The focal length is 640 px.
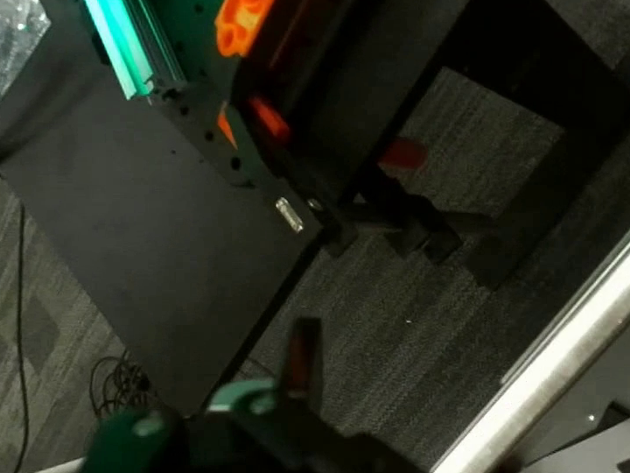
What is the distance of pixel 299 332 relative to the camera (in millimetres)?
145

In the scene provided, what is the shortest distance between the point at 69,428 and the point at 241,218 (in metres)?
1.615

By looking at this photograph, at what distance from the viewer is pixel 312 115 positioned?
1.114 ft

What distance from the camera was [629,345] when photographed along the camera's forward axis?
10.63 inches

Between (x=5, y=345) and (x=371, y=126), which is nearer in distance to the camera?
(x=371, y=126)

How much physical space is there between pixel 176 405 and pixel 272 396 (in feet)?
1.031

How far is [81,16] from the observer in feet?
1.471

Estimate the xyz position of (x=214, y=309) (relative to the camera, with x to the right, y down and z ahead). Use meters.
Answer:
(-0.059, 0.044, 0.389)

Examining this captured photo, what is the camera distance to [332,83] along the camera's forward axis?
331mm

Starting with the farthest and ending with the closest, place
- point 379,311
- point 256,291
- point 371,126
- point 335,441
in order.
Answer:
1. point 379,311
2. point 256,291
3. point 371,126
4. point 335,441

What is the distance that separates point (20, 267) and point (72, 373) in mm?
355

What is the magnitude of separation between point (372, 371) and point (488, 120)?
0.499 meters

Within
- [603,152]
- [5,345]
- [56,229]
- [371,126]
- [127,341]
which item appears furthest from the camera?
[5,345]

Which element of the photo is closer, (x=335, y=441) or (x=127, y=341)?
(x=335, y=441)

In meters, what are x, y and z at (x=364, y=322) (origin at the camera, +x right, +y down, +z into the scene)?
(0.093, 0.161, 1.192)

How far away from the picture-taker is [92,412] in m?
1.711

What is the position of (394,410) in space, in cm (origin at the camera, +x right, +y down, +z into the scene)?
(14.5, 31.8, 115.6)

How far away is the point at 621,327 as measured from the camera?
209 mm

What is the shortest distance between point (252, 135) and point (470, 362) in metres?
0.842

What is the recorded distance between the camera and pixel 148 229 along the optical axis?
1.393 ft

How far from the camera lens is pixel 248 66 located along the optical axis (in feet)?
1.048

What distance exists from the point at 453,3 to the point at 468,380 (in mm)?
873

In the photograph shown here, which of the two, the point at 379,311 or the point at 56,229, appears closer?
the point at 56,229
